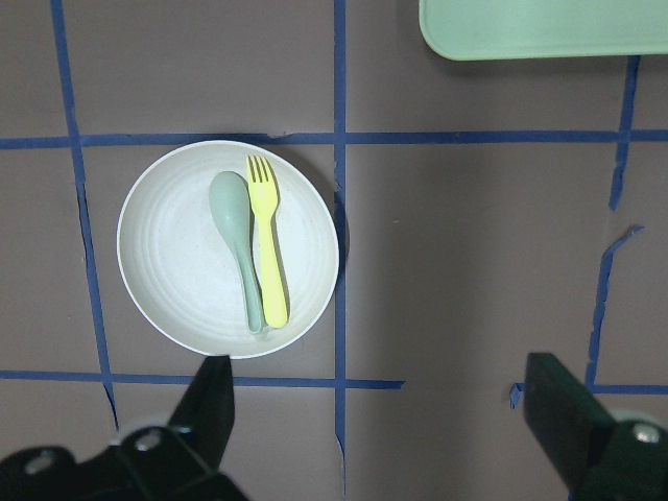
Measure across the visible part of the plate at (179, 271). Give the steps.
Real size: about 19.5 cm
Edges: (117, 249), (338, 249)
Size in pixels = 338 - 117 = 221 px
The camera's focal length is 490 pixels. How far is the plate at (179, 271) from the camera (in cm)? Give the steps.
Distance = focal length * real size / size in pixels = 490 * 19.5 / 221 = 43.2 cm
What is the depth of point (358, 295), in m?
0.458
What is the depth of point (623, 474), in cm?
8.4
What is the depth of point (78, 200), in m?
0.450
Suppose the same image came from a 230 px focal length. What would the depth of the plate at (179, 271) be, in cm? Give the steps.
Distance = focal length * real size / size in pixels = 230 * 19.5 / 221 = 20.3 cm
